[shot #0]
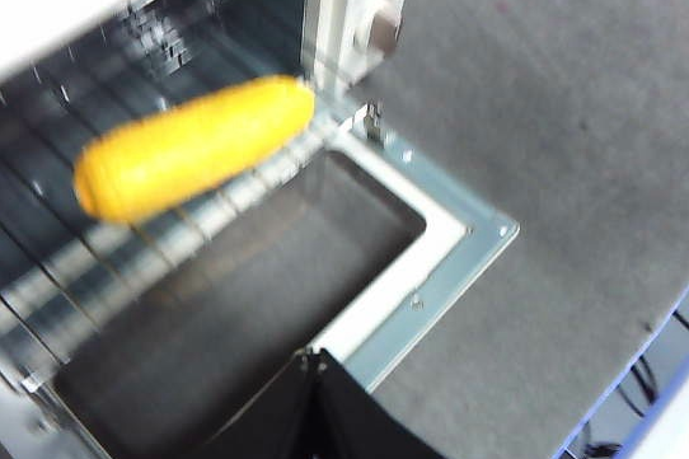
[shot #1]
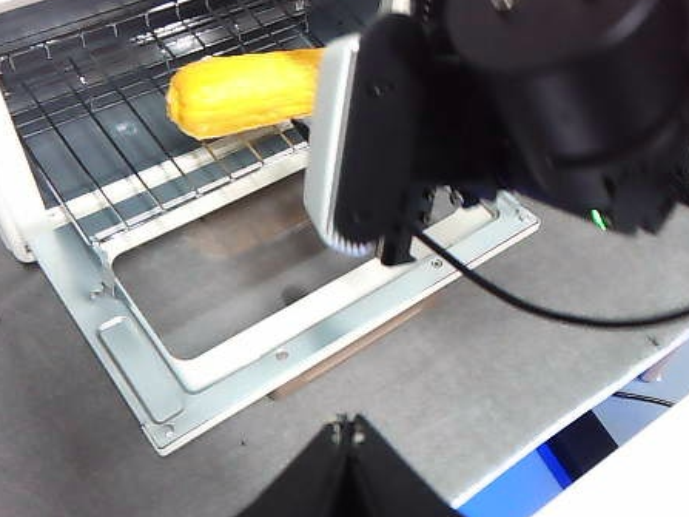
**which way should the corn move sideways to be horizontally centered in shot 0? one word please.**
Right.

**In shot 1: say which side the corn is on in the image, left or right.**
Left.

